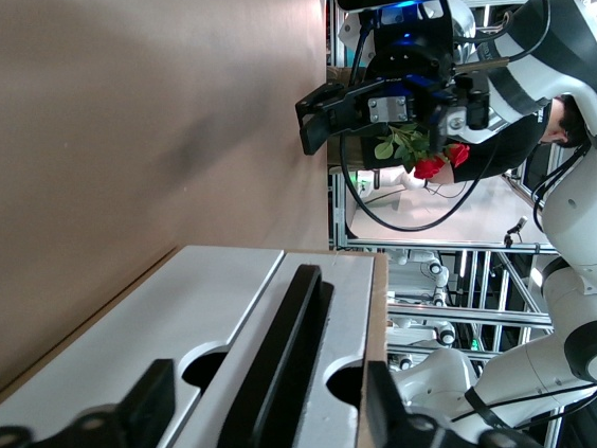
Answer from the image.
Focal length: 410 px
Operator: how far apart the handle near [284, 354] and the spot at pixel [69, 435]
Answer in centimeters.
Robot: approx. 11.4 centimeters
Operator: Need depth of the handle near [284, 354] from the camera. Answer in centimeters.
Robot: approx. 20.7 centimeters
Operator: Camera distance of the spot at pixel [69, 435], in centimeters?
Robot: approx. 10.7 centimeters
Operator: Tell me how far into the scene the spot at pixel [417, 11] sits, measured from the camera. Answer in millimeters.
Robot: approx. 346 millimeters
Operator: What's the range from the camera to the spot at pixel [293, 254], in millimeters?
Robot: approx. 378 millimeters
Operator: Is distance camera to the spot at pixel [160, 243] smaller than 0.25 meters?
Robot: no
